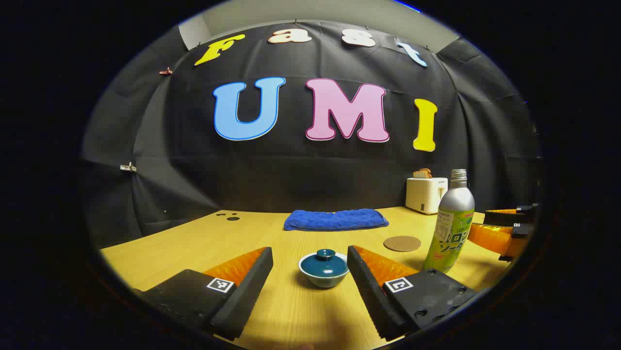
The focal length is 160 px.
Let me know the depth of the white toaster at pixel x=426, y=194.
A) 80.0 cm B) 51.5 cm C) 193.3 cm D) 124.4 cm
B
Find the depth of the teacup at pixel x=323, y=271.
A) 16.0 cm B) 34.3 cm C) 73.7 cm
A
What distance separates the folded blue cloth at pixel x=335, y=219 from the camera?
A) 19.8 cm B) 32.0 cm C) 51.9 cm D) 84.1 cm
C
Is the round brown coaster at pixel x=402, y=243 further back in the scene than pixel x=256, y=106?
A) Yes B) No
B
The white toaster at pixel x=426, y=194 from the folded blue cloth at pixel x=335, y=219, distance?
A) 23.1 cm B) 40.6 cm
B
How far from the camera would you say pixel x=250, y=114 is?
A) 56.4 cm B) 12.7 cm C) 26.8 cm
A
